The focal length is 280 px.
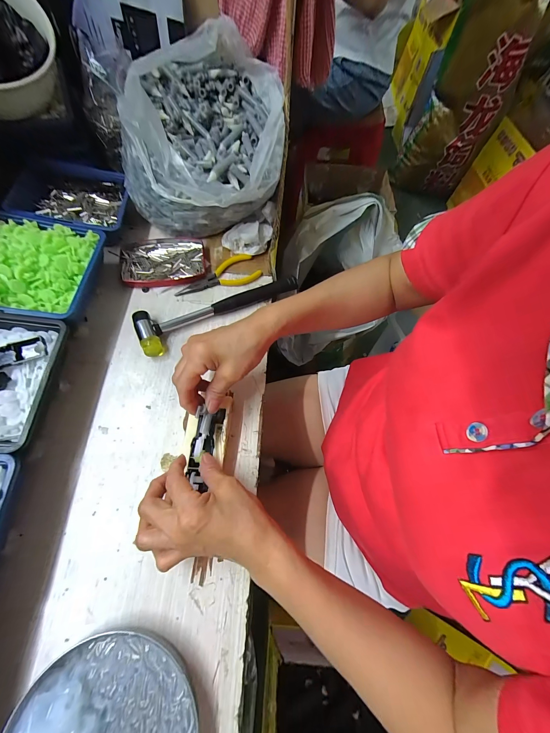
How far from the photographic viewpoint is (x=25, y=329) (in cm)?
31.1

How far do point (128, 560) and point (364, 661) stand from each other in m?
0.222

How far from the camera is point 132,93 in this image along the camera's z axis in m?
0.349

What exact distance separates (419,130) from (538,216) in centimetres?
178.2

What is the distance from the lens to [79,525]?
0.926 ft

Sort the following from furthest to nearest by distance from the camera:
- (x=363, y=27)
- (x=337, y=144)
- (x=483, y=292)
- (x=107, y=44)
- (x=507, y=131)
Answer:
(x=507, y=131) > (x=337, y=144) > (x=363, y=27) > (x=107, y=44) > (x=483, y=292)

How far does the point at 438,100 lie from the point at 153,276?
5.404 feet

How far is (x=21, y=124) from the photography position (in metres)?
0.371

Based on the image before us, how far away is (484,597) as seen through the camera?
15.5 cm

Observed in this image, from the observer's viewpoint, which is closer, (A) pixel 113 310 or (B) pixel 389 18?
(A) pixel 113 310

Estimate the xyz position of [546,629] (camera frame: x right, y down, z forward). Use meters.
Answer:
(0.128, 0.124, 0.131)

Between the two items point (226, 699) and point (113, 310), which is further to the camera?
point (113, 310)

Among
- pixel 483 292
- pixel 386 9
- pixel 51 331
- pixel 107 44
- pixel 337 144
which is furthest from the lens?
pixel 337 144

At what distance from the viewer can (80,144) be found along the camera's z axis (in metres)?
0.422

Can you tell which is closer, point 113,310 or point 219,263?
point 113,310

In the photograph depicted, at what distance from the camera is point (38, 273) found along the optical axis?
335 mm

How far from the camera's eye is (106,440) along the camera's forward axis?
12.51 inches

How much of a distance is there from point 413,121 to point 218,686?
6.903ft

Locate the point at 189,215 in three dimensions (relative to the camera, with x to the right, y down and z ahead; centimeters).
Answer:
(-12.3, -21.6, 39.9)

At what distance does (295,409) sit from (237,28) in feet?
1.754

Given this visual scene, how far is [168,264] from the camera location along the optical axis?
42.5cm

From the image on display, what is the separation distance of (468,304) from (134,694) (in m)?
0.412

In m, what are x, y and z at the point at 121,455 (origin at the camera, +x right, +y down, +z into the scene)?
(-0.172, 0.099, 0.312)
